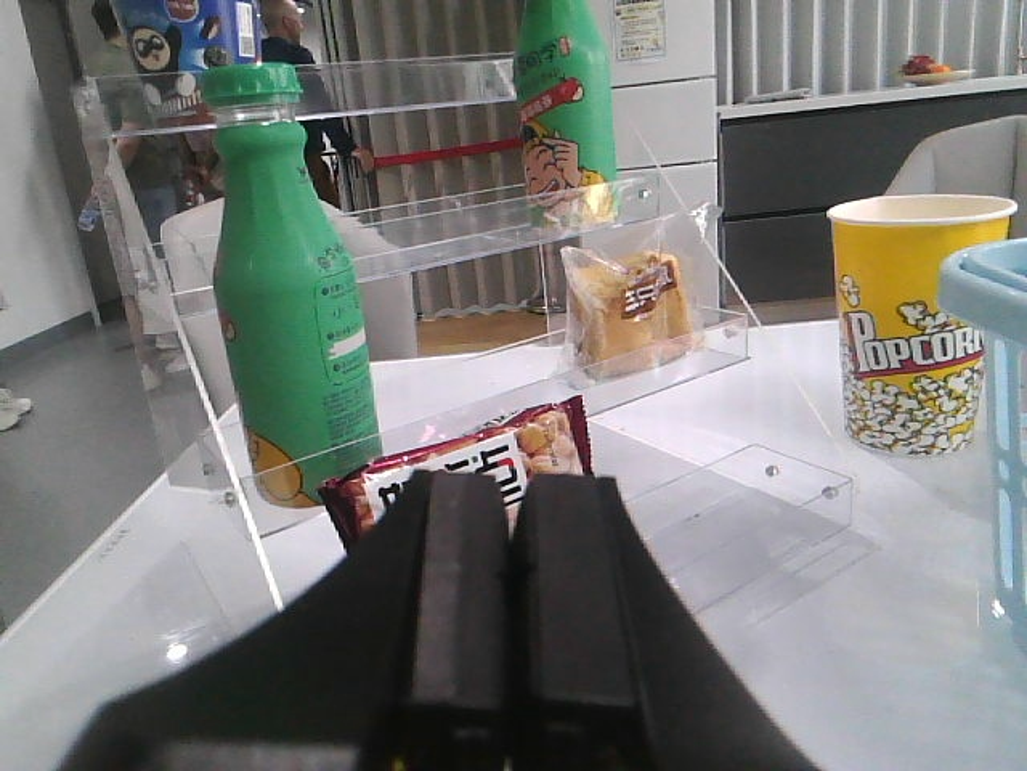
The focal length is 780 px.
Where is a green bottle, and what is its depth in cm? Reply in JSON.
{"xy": [289, 289], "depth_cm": 35.5}
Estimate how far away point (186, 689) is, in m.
0.064
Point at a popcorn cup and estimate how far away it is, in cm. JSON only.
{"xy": [907, 323], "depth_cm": 54.7}
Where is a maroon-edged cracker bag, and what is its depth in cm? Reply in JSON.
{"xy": [483, 456], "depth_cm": 37.7}
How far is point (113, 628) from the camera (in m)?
0.482
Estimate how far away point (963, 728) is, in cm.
34.2
